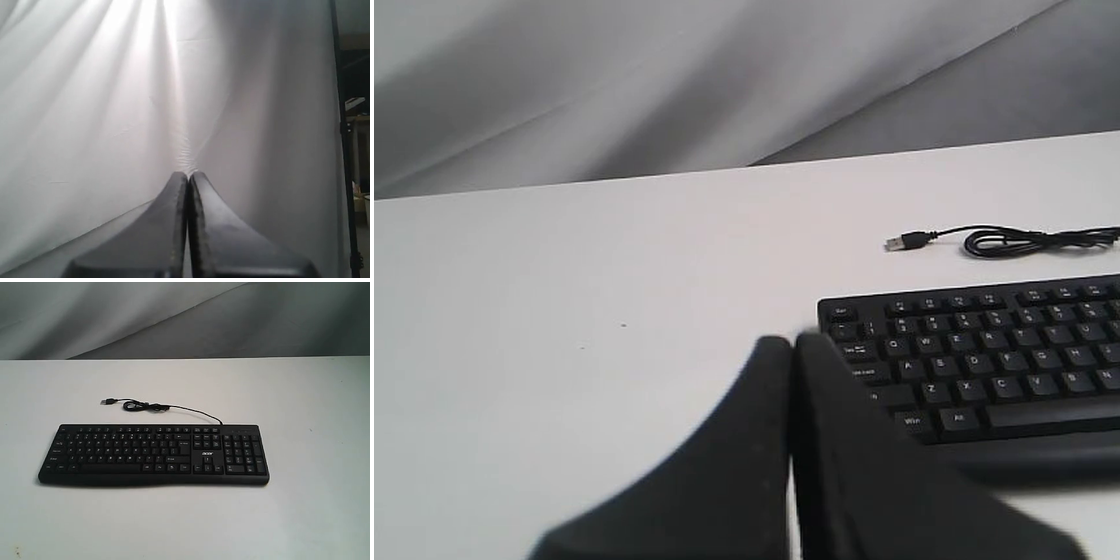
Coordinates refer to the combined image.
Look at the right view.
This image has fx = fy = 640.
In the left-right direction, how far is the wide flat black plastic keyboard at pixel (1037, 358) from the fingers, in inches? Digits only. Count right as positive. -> 6
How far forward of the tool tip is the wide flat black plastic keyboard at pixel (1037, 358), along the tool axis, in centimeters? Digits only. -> 22
